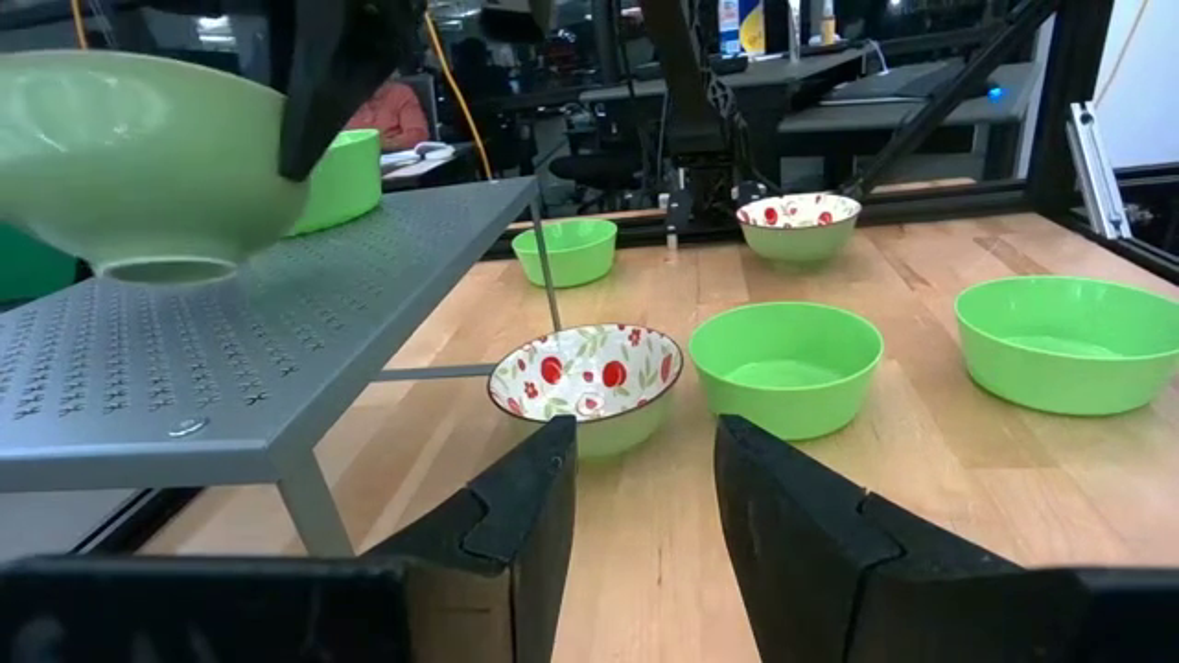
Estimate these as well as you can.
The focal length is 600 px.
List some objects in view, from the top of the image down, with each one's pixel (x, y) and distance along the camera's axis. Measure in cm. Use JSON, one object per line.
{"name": "floral patterned bowl", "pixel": [813, 227], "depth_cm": 55.8}
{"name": "green plastic bowl", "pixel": [579, 251], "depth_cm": 63.8}
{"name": "green plastic bowl", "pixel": [1039, 343], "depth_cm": 41.3}
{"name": "green plastic bowl", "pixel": [794, 371], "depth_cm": 43.2}
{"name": "floral patterned bowl", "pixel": [616, 380], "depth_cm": 42.1}
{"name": "gray metal rack", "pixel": [105, 383], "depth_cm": 19.9}

